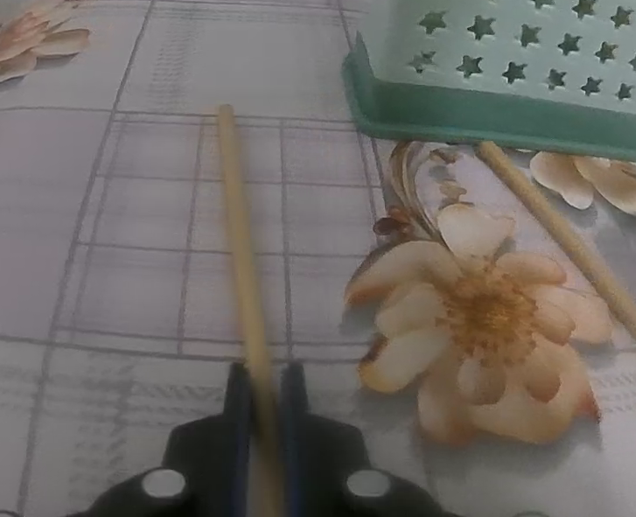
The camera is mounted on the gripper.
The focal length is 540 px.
flowered tablecloth pixel - (55, 234)
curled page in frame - No.
